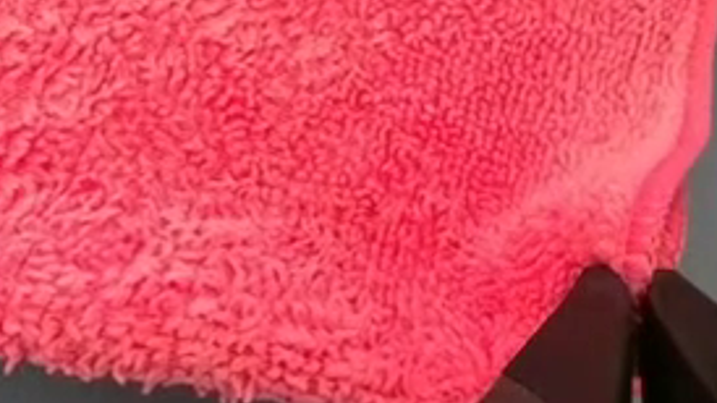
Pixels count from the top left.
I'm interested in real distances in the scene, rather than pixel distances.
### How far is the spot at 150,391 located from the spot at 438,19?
approximately 6.9 cm

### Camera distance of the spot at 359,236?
approximately 12.4 cm

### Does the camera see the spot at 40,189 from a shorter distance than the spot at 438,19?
yes

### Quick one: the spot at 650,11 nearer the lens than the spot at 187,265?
no

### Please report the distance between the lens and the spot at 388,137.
approximately 12.9 cm

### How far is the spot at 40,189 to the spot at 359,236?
approximately 4.0 cm

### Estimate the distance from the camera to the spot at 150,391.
approximately 12.4 cm

